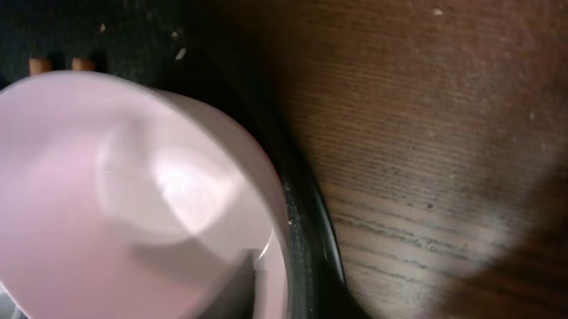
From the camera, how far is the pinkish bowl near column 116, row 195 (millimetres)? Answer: ~138 mm
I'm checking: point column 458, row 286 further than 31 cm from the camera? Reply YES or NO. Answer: NO
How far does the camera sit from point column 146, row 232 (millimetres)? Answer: ~143 mm
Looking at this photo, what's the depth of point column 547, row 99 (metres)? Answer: ~0.100 m
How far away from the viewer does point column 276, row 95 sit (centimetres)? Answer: ~11.9 cm
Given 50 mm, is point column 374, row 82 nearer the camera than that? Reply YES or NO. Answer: NO
